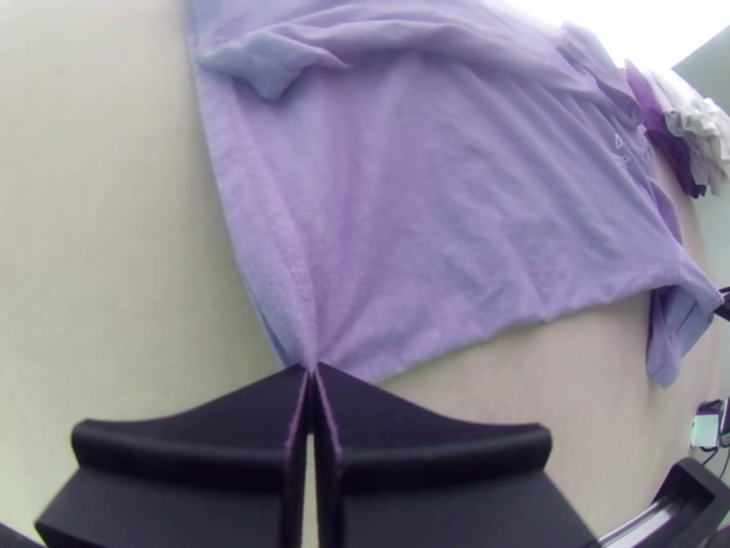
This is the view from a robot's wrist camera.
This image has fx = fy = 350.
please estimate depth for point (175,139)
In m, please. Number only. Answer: 0.153
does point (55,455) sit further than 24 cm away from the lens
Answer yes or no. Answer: no
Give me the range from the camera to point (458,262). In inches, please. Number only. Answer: 7.5
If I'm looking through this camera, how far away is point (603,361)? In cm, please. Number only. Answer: 23.6
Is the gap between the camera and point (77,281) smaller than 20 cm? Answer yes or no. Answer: yes
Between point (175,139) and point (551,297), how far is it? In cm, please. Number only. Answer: 24.8
